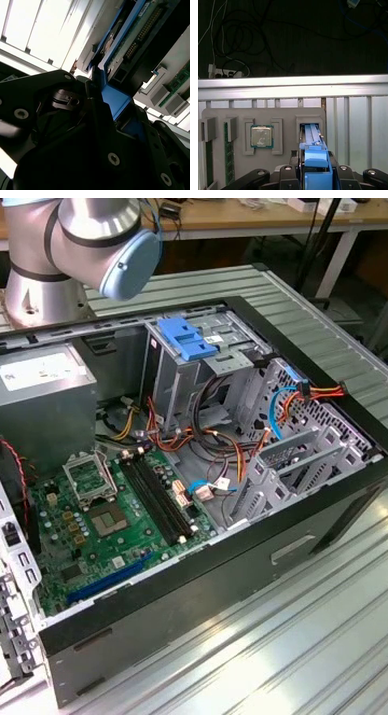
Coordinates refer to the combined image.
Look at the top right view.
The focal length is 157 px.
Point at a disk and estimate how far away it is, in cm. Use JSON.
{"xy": [311, 132], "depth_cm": 19.4}
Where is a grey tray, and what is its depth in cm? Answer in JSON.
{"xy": [285, 114], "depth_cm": 26.3}
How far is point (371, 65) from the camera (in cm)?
110.4
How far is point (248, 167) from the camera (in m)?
0.265
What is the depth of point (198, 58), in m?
1.093
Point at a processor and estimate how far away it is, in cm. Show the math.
Pixel: (261, 136)
Edge pixels: (250, 136), (273, 136)
Apparent span = 273 − 250 = 23 px
Physical span ≈ 3.6 cm
Depth = focal length × physical span / apparent span = 157 × 3.6 / 23 = 24.6 cm
